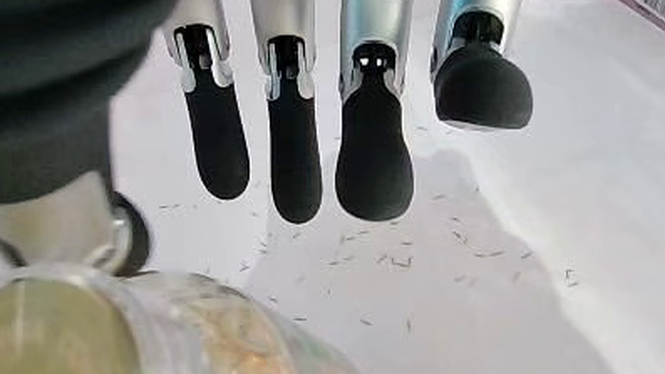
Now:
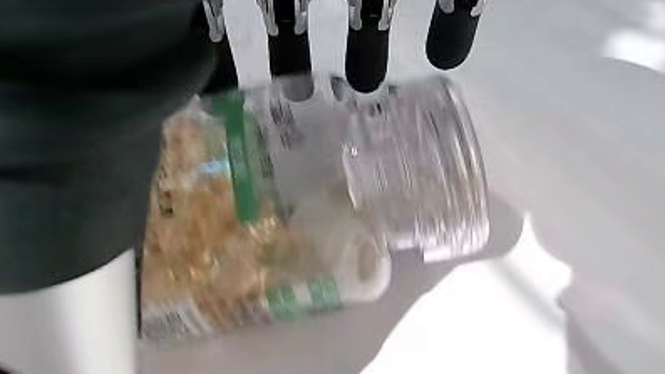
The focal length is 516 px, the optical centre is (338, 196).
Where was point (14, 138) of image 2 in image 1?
on the gripper
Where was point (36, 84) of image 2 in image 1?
on the gripper
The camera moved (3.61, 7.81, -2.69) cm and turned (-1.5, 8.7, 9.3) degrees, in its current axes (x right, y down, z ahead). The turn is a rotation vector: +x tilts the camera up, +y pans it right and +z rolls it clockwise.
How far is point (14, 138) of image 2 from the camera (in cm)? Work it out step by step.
In image 1: it moves with the camera, so can't triangulate
Depth by eye ~ 4.7 cm
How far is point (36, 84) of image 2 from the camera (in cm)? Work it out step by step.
In image 1: it moves with the camera, so can't triangulate
Depth by eye ~ 4.8 cm
